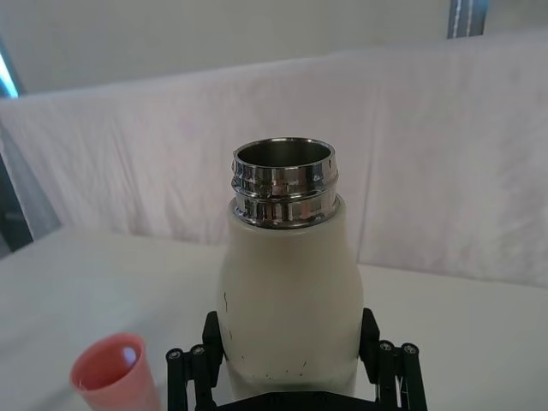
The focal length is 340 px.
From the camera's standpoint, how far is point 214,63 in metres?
0.816

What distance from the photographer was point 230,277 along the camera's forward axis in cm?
14.2

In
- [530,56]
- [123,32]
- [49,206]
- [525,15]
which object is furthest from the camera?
[49,206]

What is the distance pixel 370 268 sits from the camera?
527 mm

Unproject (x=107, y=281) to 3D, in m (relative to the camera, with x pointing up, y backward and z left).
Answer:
(-0.123, -0.584, 0.295)

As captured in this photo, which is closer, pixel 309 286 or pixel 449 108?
pixel 309 286

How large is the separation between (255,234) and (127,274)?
0.544m

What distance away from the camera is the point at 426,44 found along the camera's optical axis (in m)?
0.440

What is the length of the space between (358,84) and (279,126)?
142 millimetres

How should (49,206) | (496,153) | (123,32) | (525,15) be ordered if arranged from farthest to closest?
(49,206) → (123,32) → (525,15) → (496,153)

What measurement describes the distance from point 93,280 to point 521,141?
2.280 feet

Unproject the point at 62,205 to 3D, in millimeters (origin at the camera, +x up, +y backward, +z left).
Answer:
(16, -898, 577)

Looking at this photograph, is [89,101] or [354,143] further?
[89,101]

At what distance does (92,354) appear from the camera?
0.329 metres

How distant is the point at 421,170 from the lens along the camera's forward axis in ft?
1.627

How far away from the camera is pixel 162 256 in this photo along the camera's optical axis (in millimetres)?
639

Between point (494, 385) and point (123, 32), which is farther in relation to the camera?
point (123, 32)

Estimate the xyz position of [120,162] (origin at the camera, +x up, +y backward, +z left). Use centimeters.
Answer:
(10.8, -74.7, 34.9)

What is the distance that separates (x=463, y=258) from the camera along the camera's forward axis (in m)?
0.531

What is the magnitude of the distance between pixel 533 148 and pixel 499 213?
9.9 centimetres

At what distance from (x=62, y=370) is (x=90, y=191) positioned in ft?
1.701

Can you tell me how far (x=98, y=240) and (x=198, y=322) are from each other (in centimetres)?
40.1

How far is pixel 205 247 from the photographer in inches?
25.56
